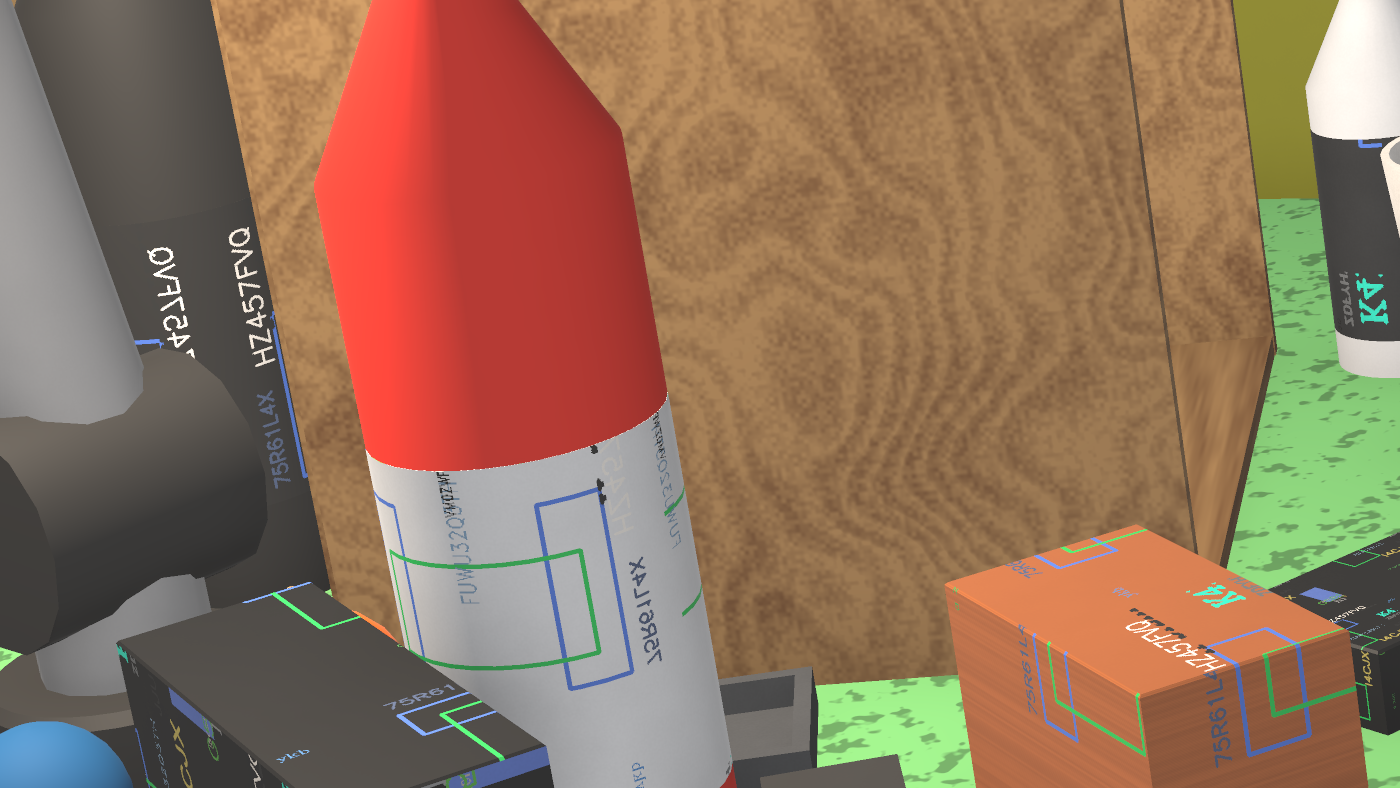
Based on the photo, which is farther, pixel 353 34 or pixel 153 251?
pixel 153 251

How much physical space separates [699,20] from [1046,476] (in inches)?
7.30

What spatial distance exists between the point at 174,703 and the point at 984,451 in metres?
0.292

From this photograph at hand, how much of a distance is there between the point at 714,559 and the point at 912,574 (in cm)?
6.6

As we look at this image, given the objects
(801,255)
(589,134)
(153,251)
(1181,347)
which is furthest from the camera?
(1181,347)

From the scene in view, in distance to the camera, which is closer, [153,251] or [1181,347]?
[153,251]

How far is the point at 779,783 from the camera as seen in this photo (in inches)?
44.16

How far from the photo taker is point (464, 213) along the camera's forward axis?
1.083 m

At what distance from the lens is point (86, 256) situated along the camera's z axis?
1327 mm

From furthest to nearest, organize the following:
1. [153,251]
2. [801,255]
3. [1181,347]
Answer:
[1181,347], [153,251], [801,255]

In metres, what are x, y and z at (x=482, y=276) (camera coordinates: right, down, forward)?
(-0.059, -0.032, 1.088)

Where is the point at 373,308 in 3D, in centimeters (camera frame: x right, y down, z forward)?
(-9.0, -2.4, 110.4)

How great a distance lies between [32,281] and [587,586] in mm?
285

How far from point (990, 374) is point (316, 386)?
0.227 metres

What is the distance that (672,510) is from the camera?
1.137m

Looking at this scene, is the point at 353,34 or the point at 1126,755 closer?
the point at 1126,755

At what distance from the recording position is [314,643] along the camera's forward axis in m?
1.166

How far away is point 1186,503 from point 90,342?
363 mm

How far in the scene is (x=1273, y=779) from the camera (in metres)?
1.113

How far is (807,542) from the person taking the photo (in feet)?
4.327

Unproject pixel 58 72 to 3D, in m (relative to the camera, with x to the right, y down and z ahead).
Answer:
(-0.232, -0.116, 1.446)

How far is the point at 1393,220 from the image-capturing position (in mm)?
1521

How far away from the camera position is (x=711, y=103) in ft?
4.189
